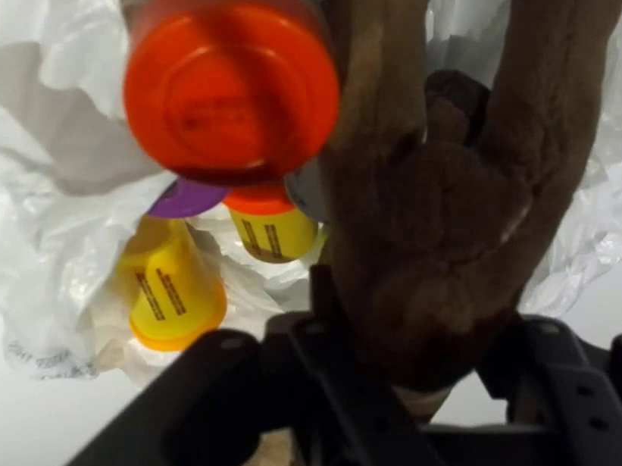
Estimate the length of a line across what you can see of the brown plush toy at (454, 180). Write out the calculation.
Actual span ≈ 5.7 cm
Edge pixels: (321, 173), (577, 187)
Span in pixels = √((577 - 321)² + (187 - 173)²) = 256 px
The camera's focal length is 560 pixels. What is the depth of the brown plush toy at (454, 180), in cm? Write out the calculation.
Depth = focal length · actual span / span in pixels = 560 · 5.7 / 256 = 12.5 cm
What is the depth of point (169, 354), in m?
0.278
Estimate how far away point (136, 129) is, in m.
0.115
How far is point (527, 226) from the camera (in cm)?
12.1
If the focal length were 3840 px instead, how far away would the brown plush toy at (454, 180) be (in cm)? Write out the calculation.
Depth = focal length · actual span / span in pixels = 3840 · 5.7 / 256 = 85.5 cm
